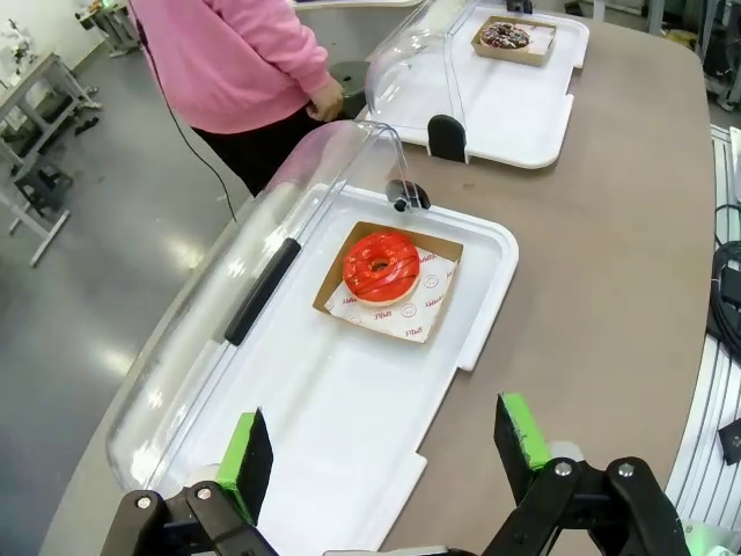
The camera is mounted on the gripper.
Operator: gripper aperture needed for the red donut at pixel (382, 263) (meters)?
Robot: 0.09
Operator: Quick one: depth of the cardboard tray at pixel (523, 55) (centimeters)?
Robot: 63
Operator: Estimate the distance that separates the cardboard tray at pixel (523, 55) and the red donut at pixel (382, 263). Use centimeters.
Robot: 48
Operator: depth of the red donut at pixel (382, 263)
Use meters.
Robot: 0.49
